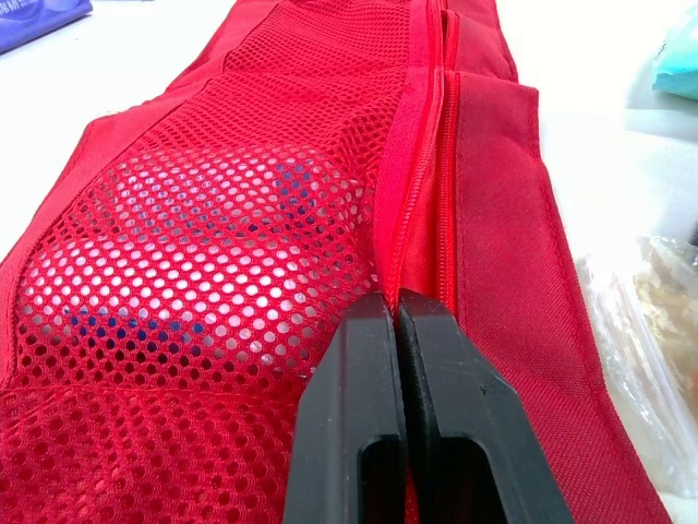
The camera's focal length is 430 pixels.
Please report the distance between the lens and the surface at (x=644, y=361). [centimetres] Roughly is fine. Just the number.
10
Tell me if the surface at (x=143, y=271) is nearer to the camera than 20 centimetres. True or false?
True
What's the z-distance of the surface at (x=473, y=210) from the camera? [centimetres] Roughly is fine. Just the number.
13
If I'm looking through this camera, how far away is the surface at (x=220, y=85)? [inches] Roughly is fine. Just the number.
7
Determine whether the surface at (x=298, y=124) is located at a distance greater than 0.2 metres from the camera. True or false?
False
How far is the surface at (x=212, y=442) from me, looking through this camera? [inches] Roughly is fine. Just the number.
3
